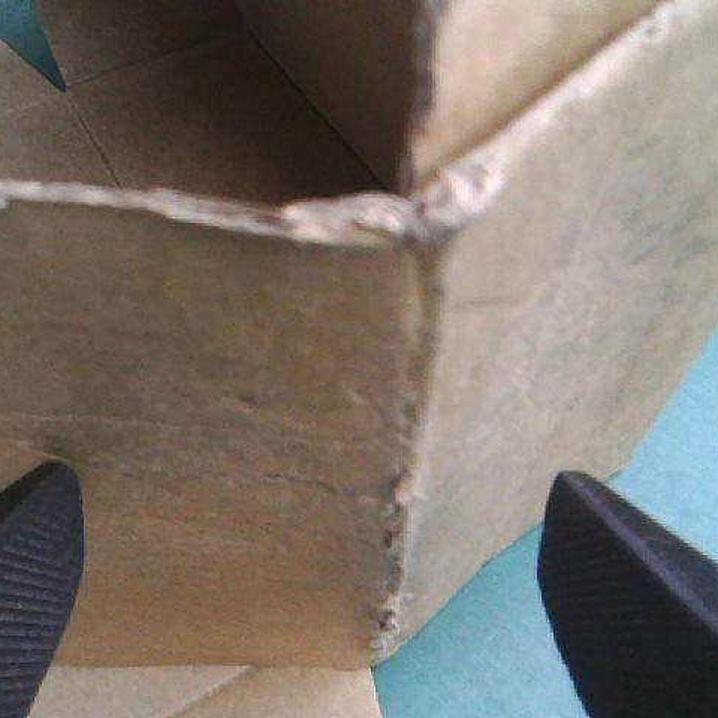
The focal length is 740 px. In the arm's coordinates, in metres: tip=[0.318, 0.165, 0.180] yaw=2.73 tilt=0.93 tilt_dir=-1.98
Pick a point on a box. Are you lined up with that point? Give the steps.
Box: at (317, 322)
Spot straight below the gripper: (311, 549)
Gap right in the image: about 0.000 m
Gap up in the image: about 0.011 m
Image right, in the arm's axes = (cos(yaw), sin(yaw)) = (cos(2.73), sin(2.73)) = (-0.916, 0.400)
Image up, in the arm's axes = (-sin(yaw), cos(yaw)) = (-0.400, -0.916)
Move = gap right * image right + gap up * image up = 0.000 * (-0.916, 0.400) + 0.011 * (-0.400, -0.916) = (-0.004, -0.010) m
Goal = tip + move = (0.318, 0.165) + (-0.004, -0.010) = (0.314, 0.155) m
Distance to move = sqrt((-0.004)^2 + (-0.010)^2) = 0.011 m
Lined up (within 0.02 m)? 0.011 < 0.02, so yes
